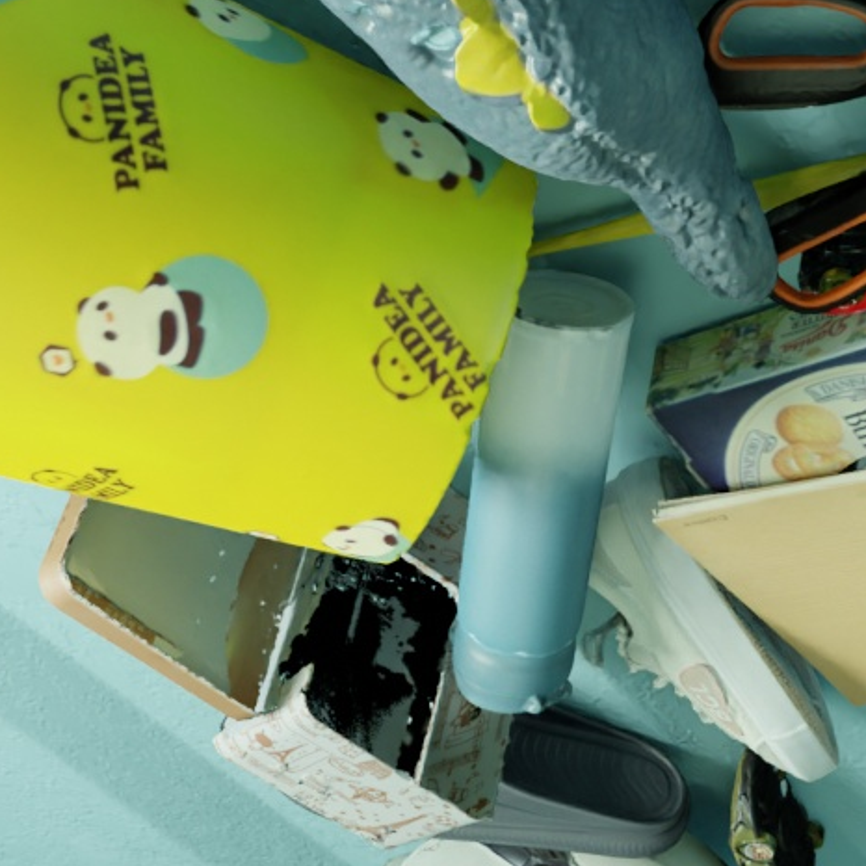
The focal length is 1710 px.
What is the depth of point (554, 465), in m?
0.771
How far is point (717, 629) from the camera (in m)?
0.872
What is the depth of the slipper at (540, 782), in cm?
104.0
